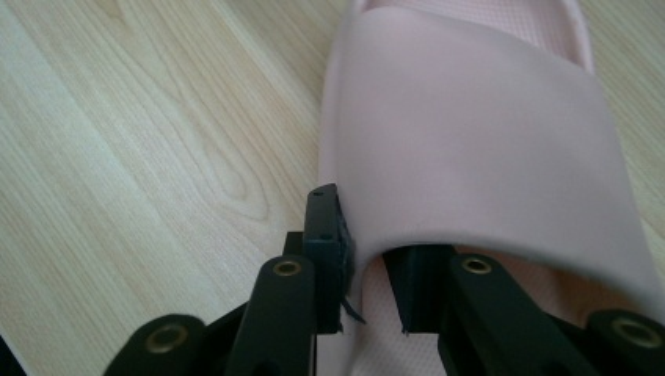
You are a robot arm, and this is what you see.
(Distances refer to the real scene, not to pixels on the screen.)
distance the spot at column 659, row 248 to the spot at column 298, row 69: 17.9 centimeters
the spot at column 298, row 69 camera range: 15.9 centimeters
range to the spot at column 124, row 265: 14.9 centimeters
the spot at column 209, row 300 camera distance: 14.7 centimeters
the spot at column 306, row 16 to the spot at column 276, row 35 straight line: 1.7 centimeters
